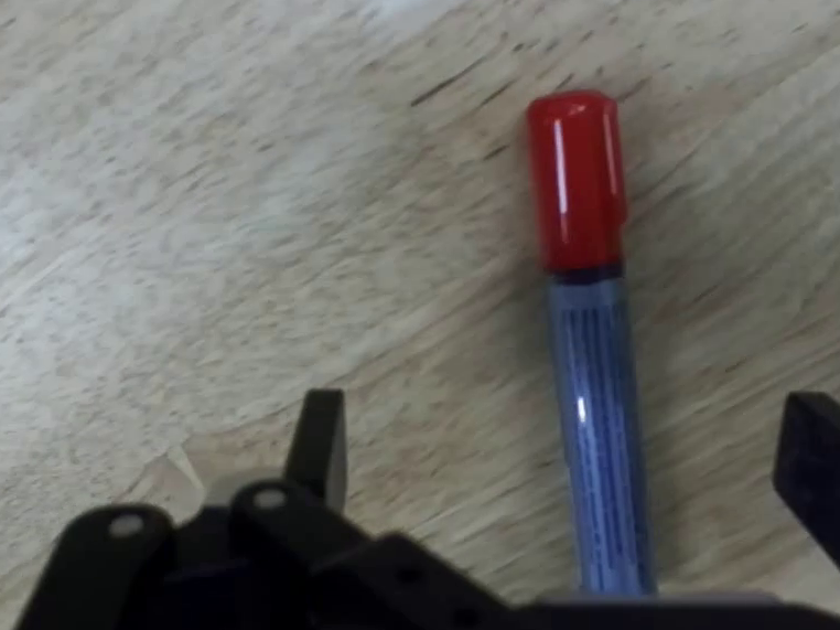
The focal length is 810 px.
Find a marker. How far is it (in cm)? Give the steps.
Pixel: (574, 142)
Edges: (553, 349), (631, 340)
Apparent size = √((631 - 553)² + (349 - 340)²) = 79 px
Real size ≈ 1.7 cm
Distance from the camera = focal length · real size / apparent size = 810 · 1.7 / 79 = 17.4 cm
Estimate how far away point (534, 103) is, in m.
0.170
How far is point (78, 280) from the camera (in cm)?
19.6
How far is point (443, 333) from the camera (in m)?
0.195
